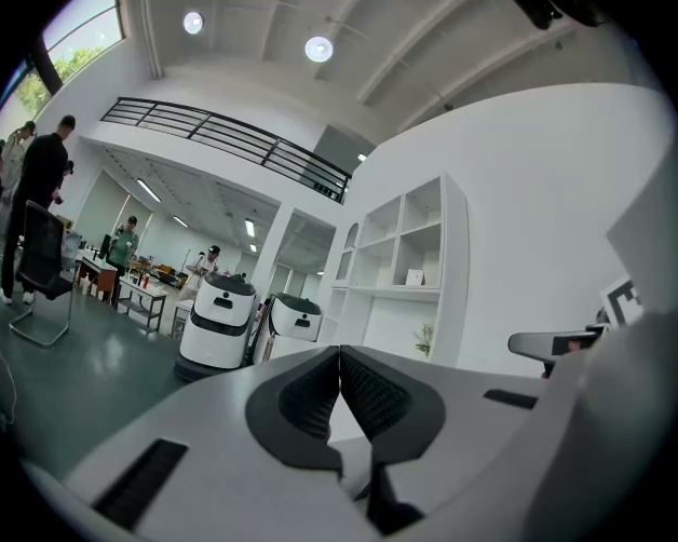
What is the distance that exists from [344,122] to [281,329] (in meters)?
4.222

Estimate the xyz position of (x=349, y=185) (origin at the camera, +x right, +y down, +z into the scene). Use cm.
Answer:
(20.7, -171.7, 301.9)

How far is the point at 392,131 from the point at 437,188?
3.476 m

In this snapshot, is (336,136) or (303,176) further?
(336,136)

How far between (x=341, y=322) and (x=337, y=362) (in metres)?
1.070

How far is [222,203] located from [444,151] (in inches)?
155.26

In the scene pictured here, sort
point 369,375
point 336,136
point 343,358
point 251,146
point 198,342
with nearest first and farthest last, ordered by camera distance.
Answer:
point 369,375 < point 343,358 < point 198,342 < point 251,146 < point 336,136

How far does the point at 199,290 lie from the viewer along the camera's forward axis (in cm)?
120.4

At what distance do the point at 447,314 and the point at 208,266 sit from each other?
310.4 cm

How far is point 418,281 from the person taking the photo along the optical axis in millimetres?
718

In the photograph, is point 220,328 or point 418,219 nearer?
point 418,219

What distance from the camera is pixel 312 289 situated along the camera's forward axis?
20.767 ft

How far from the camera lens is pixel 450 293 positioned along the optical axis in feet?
1.901

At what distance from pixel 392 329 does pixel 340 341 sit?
0.374 meters

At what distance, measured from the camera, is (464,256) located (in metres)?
0.675

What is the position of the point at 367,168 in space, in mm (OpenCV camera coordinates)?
(482, -1708, 2437)

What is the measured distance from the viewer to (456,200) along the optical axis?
70.1 centimetres

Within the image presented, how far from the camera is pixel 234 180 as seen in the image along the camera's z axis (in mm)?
1983

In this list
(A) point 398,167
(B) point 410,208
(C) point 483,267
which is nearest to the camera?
(C) point 483,267

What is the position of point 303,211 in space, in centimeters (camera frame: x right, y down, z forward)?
(-55.3, -94.9, 244.8)

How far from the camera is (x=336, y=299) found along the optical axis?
1409 millimetres

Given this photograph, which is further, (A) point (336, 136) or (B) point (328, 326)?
(A) point (336, 136)

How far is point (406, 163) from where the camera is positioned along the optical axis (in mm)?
1466
